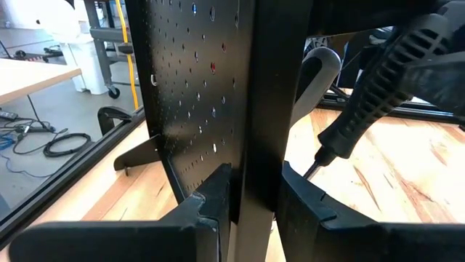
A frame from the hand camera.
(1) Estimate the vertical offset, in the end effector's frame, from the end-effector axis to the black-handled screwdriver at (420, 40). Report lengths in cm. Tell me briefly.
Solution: Go 6 cm up.
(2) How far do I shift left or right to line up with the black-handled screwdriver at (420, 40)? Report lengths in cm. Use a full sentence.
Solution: The side offset from the fingertips to the black-handled screwdriver at (420, 40) works out to 8 cm right.
